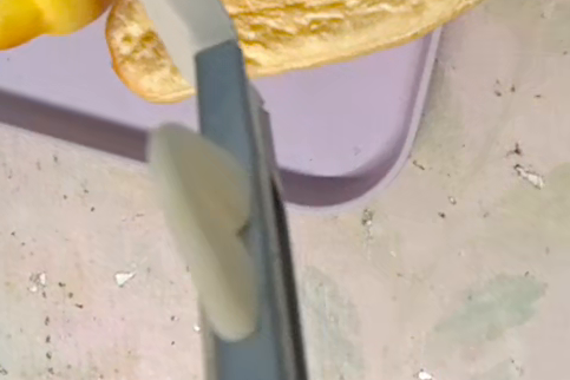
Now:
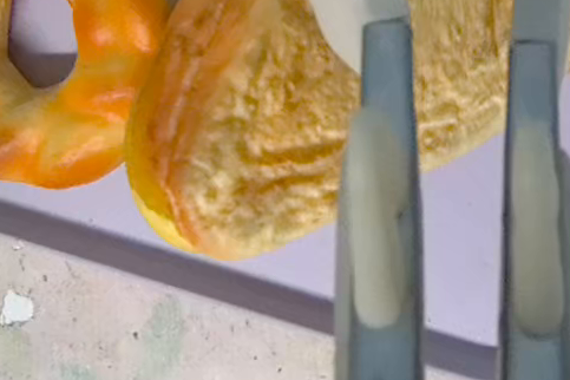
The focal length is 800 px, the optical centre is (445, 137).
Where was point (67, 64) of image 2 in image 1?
out of view
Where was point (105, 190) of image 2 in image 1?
out of view
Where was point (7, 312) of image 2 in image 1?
out of view
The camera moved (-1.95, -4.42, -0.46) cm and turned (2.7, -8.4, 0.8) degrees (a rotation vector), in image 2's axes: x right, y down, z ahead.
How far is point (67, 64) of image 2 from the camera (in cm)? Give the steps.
Same point in image 1: out of view, so can't triangulate
Depth by eye ≈ 30.4 cm
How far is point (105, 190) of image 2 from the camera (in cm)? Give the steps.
Same point in image 1: out of view, so can't triangulate
Depth by eye ≈ 30.7 cm
